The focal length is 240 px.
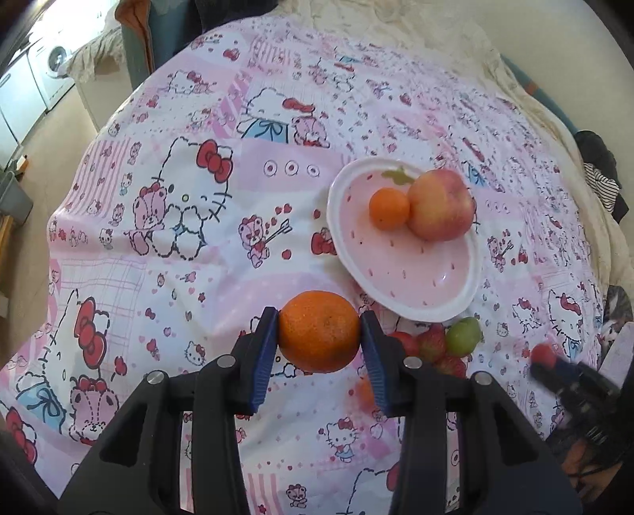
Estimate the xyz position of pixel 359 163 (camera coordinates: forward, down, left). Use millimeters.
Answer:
(257, -102, -46)

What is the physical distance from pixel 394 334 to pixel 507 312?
6.97 inches

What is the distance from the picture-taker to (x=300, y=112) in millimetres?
280

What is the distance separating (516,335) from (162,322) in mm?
371

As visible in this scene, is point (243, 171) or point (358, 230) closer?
point (243, 171)

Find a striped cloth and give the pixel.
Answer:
(608, 190)

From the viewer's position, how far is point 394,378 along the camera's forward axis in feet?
0.231

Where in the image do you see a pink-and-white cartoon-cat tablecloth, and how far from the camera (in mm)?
(190, 222), 199 mm

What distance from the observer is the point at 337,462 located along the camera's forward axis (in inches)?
5.10

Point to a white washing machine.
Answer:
(52, 69)

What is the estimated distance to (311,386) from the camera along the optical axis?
0.559ft

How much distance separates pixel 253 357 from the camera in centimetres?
8.1

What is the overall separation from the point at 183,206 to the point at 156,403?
0.189 metres

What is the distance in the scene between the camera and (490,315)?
231 mm

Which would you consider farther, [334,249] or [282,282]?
[334,249]

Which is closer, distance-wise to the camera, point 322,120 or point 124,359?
point 124,359

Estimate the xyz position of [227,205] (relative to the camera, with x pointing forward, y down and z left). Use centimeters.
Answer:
(21.8, -4.7, 8.7)

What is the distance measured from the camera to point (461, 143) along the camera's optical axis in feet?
1.144

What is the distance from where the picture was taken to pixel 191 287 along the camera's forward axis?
170 mm

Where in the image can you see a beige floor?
(52, 131)

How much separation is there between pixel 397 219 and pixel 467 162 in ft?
0.724
